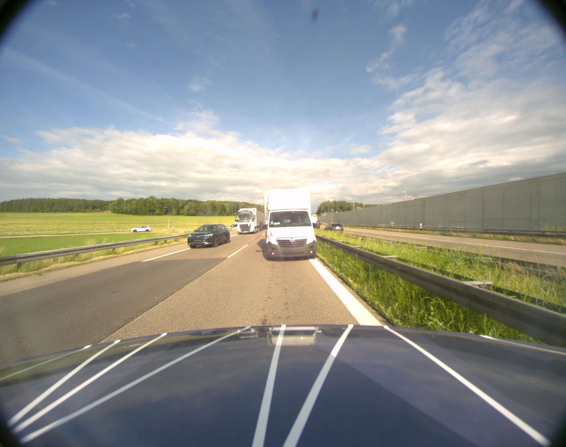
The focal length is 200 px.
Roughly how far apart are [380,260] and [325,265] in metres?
2.39

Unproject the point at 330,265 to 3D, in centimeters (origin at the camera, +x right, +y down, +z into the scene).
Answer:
(161, 139, 688)

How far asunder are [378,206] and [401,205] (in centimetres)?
967

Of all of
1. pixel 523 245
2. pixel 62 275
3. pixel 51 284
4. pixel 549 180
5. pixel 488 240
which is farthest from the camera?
pixel 549 180

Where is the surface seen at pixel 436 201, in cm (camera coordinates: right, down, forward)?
(2449, -393, 3187)

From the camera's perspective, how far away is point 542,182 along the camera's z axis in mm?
18843

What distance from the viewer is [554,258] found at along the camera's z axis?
28.9ft

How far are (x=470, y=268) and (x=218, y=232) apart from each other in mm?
13334

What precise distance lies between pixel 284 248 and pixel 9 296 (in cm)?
758

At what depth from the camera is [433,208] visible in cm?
3267

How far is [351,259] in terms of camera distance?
5661mm

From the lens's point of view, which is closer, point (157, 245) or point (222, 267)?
point (222, 267)

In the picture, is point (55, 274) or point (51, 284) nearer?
point (51, 284)

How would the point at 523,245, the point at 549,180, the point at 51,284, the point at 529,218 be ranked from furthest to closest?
the point at 529,218 > the point at 549,180 > the point at 523,245 > the point at 51,284

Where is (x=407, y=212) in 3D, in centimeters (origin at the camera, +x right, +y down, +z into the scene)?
(2443, -263, 3945)

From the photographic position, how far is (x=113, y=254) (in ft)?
36.3

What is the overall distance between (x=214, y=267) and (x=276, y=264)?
2453 millimetres

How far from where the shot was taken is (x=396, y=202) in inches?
1693

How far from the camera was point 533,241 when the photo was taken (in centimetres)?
1501

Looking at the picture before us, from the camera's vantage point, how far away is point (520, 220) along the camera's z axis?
68.1 feet

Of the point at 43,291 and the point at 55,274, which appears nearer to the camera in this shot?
the point at 43,291

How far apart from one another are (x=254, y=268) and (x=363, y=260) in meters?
4.00

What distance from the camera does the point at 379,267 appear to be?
4.16 meters
